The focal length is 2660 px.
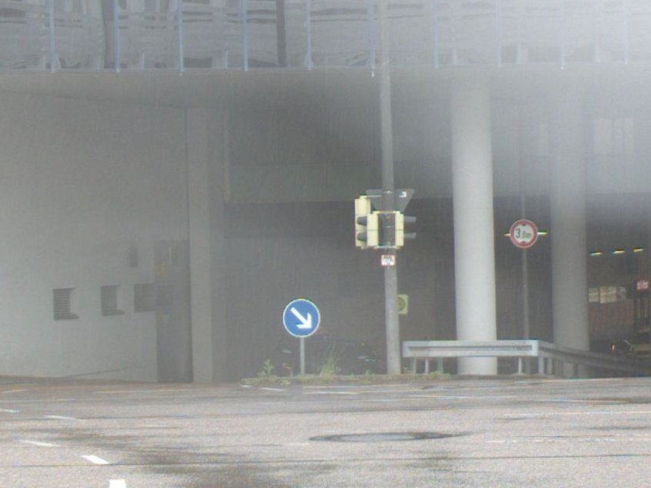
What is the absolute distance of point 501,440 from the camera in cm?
2150

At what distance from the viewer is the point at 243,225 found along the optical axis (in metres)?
63.5

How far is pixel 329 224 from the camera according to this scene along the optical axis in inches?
2832

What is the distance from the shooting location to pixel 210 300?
6295 centimetres

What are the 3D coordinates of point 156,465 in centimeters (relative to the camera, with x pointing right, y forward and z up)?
(-124, 1961, -162)

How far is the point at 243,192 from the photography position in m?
63.5

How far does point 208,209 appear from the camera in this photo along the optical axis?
6294cm

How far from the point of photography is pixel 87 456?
20566 mm

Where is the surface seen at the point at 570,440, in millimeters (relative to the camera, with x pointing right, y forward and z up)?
(1953, 21160, -1556)

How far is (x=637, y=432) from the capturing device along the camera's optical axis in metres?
21.9

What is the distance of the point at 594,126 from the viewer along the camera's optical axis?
197 feet
